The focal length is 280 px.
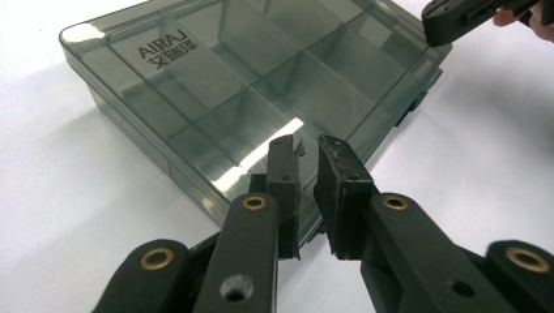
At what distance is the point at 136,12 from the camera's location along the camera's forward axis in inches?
5.78

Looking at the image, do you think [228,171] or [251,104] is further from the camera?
[251,104]

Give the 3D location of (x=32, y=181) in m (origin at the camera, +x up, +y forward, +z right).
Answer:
(-0.012, 0.131, -0.114)

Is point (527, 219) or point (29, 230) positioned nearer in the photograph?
point (29, 230)

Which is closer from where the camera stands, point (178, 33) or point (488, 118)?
point (178, 33)

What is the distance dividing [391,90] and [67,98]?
18.3cm

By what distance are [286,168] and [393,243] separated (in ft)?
0.115

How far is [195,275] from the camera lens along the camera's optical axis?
0.207ft

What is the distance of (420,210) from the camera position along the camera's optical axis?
69mm

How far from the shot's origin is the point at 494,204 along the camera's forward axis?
0.204 metres

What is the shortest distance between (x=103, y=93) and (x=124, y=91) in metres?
0.012

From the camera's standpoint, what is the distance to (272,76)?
0.501 feet

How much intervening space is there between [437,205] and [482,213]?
0.038 meters

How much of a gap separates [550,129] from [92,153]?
1.246 feet

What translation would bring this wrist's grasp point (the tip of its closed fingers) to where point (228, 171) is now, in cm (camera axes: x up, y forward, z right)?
(-0.4, 0.4, -3.0)

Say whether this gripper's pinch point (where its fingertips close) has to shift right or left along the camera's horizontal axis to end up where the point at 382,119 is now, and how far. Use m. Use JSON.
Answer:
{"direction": "right", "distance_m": 0.046}

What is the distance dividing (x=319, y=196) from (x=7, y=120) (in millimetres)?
159

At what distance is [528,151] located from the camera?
0.245 metres

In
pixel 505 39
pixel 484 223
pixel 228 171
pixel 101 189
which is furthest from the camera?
pixel 505 39

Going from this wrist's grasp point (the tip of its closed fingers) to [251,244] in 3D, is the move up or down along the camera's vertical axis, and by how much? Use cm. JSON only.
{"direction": "down", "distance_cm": 1.6}

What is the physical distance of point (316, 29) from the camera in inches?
7.30

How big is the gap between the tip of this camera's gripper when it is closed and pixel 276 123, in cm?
3.3

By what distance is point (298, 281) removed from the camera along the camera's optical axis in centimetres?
14.1

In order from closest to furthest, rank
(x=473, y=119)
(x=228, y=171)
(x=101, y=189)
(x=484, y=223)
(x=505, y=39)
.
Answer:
(x=228, y=171) → (x=101, y=189) → (x=484, y=223) → (x=473, y=119) → (x=505, y=39)

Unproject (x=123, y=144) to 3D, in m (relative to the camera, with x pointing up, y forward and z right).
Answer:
(0.007, 0.151, -0.082)

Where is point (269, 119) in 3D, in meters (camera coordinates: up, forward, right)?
(0.018, 0.138, -0.004)

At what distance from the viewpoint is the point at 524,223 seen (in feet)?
0.662
